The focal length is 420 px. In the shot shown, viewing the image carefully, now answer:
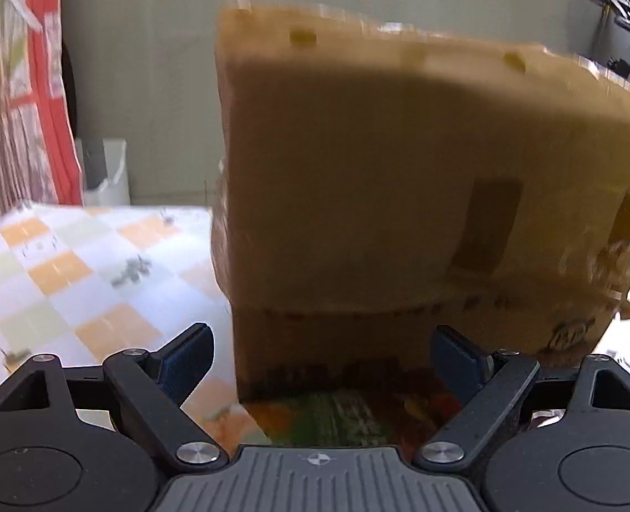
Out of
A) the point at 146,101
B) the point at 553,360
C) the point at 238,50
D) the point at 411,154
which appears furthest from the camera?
the point at 146,101

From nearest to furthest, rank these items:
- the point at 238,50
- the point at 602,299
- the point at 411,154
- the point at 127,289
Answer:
the point at 238,50 < the point at 411,154 < the point at 602,299 < the point at 127,289

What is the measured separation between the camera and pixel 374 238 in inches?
7.18

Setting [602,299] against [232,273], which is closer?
[232,273]

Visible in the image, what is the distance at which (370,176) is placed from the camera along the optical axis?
0.540 ft

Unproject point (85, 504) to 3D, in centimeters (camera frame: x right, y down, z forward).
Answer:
(-3.3, 3.7, 4.6)

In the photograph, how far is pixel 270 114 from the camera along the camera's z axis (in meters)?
0.15

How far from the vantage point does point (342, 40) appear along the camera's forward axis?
0.14 meters

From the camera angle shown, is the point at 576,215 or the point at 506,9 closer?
the point at 576,215

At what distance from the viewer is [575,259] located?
211mm

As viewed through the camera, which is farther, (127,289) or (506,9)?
(506,9)

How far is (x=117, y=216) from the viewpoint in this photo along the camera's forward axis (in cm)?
43.7

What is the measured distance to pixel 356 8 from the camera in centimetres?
122.1

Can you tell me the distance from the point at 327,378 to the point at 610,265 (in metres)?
0.20

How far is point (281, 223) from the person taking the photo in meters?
0.17

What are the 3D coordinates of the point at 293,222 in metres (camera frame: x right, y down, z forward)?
(-0.009, -0.014, 0.174)

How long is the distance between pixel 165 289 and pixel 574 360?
35.3 centimetres

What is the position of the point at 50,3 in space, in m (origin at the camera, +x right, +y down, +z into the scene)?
(-0.429, -0.397, 0.471)

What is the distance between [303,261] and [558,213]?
0.443ft

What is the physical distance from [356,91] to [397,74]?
0.055 feet

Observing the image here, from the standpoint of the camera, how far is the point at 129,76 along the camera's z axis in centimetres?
115.8

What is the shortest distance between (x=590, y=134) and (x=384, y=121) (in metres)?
0.11

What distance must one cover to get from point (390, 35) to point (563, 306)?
20.7cm
